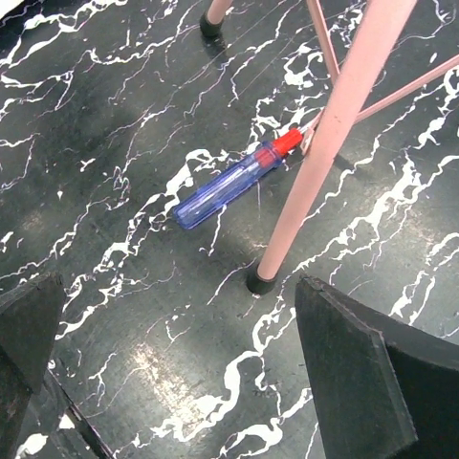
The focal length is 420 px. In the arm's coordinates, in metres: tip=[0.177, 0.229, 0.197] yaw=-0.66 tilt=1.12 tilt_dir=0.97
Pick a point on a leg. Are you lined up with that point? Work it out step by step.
Leg: pixel (364, 59)
Spot straight below the gripper: (214, 312)
Gap right in the picture ~ 0.071 m
Gap up in the picture ~ 0.077 m
Picture right, in the arm's axes = (cos(yaw), sin(yaw)) = (cos(-0.66), sin(-0.66)) = (0.790, -0.613)
Picture up, in the arm's axes = (-sin(yaw), cos(yaw)) = (0.613, 0.790)
Move = gap right * picture right + gap up * picture up = 0.071 * (0.790, -0.613) + 0.077 * (0.613, 0.790) = (0.103, 0.017) m
New position = tip + move = (0.177, 0.229) + (0.103, 0.017) = (0.280, 0.246) m
Distance to move = sqrt(0.103**2 + 0.017**2) = 0.104 m
Lined up (within 0.02 m)? 0.104 >= 0.02, so no
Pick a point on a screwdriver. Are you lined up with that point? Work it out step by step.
Screwdriver: pixel (240, 176)
Spot straight below the gripper: (214, 312)
Gap right in the picture ~ 0.024 m
Gap up in the picture ~ 0.104 m
Picture right, in the arm's axes = (cos(yaw), sin(yaw)) = (cos(-0.66), sin(-0.66)) = (0.790, -0.613)
Picture up, in the arm's axes = (-sin(yaw), cos(yaw)) = (0.613, 0.790)
Move = gap right * picture right + gap up * picture up = 0.024 * (0.790, -0.613) + 0.104 * (0.613, 0.790) = (0.083, 0.067) m
New position = tip + move = (0.177, 0.229) + (0.083, 0.067) = (0.260, 0.296) m
Distance to move = sqrt(0.083**2 + 0.067**2) = 0.107 m
Lined up (within 0.02 m)? 0.107 >= 0.02, so no
